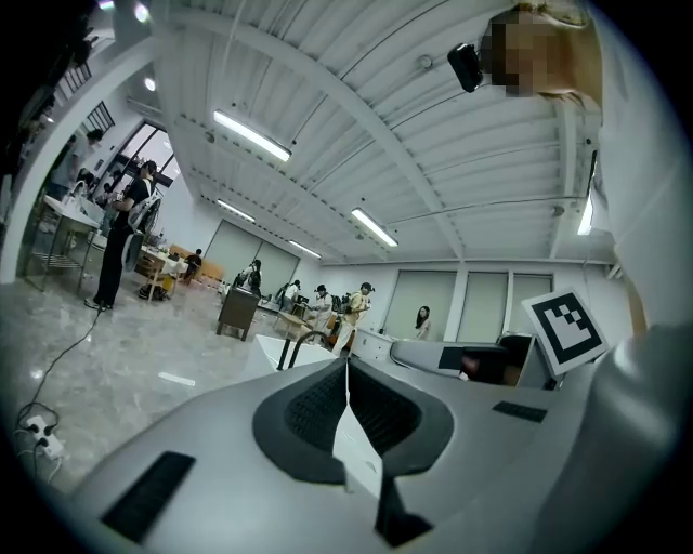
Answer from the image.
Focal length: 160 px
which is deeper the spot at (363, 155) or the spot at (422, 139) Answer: the spot at (363, 155)
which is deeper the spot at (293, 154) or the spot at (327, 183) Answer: the spot at (327, 183)
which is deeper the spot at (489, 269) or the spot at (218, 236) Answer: the spot at (218, 236)
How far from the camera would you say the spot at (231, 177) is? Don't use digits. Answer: three hundred six centimetres
